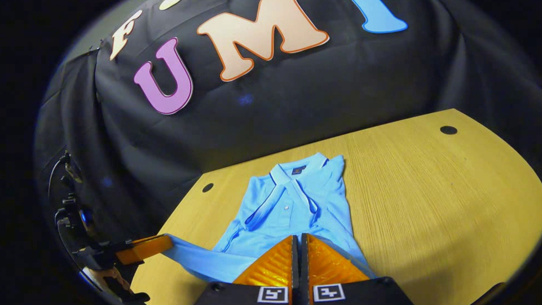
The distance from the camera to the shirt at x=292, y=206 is 0.35 meters.
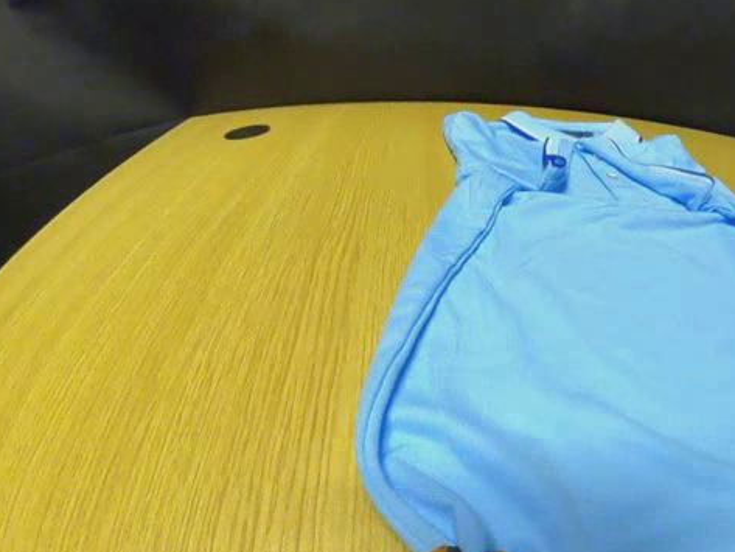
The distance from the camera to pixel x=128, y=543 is 0.15 meters.
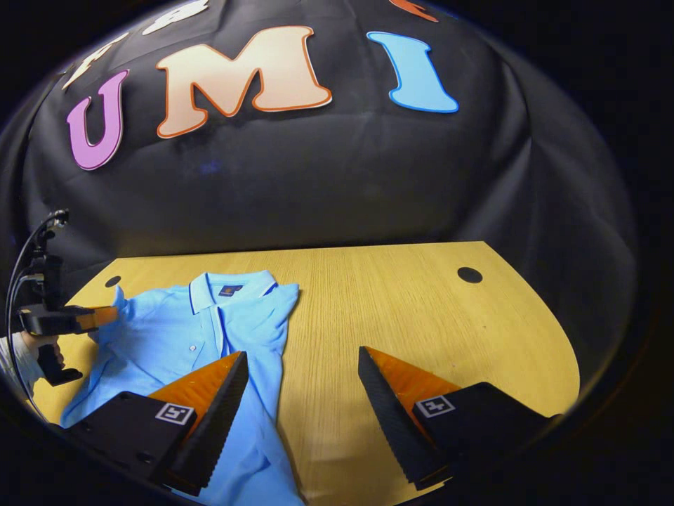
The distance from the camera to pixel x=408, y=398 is 0.08 meters.
